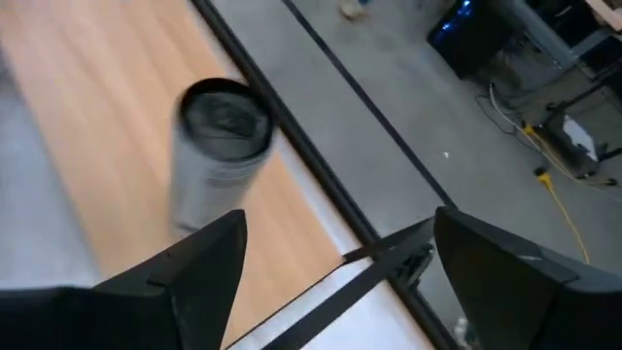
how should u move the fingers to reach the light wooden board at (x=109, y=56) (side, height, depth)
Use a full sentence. The end effector reaches the light wooden board at (x=109, y=56) with its fingertips after moving 8.8 inches to the left, 2.2 inches up and 10.2 inches forward.
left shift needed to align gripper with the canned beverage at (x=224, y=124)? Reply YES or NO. YES
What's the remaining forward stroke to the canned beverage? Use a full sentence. The gripper's remaining advance to be level with the canned beverage is 2.9 inches.
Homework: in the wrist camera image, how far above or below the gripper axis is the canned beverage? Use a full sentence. Relative to where the jaws point in the wrist view, the canned beverage is 0.8 inches up.
